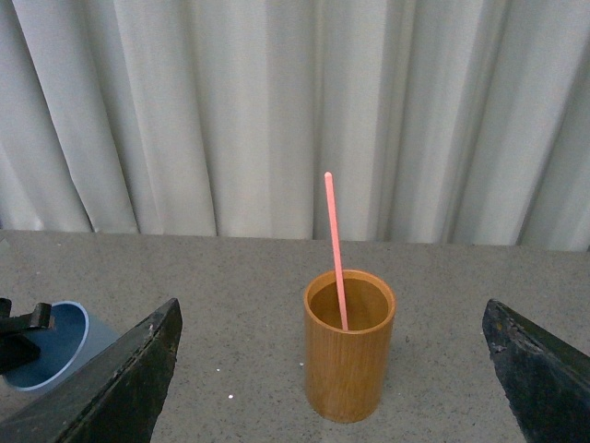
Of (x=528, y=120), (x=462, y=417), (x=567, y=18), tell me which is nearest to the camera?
(x=462, y=417)

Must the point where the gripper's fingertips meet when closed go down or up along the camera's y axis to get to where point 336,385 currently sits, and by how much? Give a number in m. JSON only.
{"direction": "down", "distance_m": 0.121}

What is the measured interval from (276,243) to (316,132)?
0.642ft

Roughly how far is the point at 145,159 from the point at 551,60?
590 millimetres

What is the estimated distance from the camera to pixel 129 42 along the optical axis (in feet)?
1.559

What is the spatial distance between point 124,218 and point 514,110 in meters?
0.653

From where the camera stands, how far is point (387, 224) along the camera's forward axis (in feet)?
2.230

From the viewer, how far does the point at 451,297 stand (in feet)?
1.682

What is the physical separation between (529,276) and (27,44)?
79.7 centimetres

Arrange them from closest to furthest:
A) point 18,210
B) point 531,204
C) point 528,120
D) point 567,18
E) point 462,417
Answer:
point 462,417 → point 567,18 → point 528,120 → point 531,204 → point 18,210

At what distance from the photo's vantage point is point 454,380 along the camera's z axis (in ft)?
1.307

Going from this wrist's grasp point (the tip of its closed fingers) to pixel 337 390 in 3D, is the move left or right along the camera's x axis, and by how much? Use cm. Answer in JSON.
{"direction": "right", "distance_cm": 3.1}

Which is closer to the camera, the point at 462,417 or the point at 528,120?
the point at 462,417

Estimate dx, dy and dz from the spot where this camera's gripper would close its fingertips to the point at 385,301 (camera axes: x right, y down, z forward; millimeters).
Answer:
(75, 46, 236)

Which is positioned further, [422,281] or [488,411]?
[422,281]

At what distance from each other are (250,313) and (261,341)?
0.052m

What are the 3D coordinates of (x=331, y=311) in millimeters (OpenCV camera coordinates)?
(36, 85, 365)

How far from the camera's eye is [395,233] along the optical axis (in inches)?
26.92

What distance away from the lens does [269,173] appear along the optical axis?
57.9 cm

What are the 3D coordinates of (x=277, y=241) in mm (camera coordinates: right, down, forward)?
(-30, 26, 633)

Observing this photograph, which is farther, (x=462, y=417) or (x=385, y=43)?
(x=385, y=43)

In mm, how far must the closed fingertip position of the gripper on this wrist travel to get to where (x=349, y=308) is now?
281

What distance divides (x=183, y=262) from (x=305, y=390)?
29.9 centimetres

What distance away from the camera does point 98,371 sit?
0.237 feet

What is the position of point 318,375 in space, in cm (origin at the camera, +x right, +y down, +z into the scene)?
(2.1, 13.7, 33.6)

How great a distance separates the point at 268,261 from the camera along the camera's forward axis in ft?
1.916

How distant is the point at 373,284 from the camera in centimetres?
34.7
